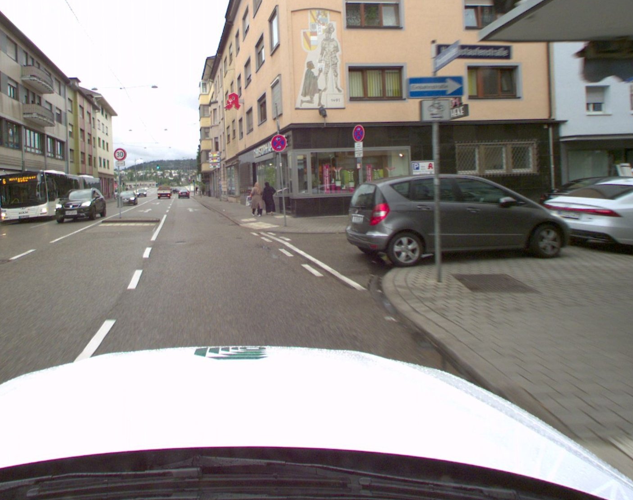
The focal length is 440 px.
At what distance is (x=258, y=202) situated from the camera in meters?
19.9

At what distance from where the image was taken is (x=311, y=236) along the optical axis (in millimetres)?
12373

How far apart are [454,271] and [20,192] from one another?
23.7 metres

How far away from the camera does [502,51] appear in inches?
252

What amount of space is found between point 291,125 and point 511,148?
12.6 meters

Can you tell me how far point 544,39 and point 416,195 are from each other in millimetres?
3503

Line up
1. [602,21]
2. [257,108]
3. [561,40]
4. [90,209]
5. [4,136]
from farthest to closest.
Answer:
[4,136] → [257,108] → [90,209] → [561,40] → [602,21]

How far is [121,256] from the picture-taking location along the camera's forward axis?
355 inches

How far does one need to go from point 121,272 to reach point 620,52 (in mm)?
7515

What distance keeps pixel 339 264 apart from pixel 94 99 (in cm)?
6437

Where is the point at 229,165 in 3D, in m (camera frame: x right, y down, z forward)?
(-7.93, -7.44, 38.34)

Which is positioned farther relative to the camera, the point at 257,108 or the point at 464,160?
the point at 257,108

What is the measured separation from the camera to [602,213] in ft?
31.6

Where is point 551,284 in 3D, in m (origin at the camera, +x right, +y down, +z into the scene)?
(2.92, 0.37, 6.58)

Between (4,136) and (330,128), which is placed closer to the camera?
(330,128)

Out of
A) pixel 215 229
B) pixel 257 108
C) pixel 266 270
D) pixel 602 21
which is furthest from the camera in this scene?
pixel 257 108

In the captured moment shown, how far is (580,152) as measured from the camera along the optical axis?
894 inches

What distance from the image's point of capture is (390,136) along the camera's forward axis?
19.0 metres

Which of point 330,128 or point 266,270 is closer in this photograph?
point 266,270

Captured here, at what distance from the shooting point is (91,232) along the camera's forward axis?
13697mm

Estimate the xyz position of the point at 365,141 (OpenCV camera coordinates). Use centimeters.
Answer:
(190, -454, 1875)

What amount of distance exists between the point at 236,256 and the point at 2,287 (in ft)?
14.3

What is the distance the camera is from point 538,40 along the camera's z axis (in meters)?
5.17
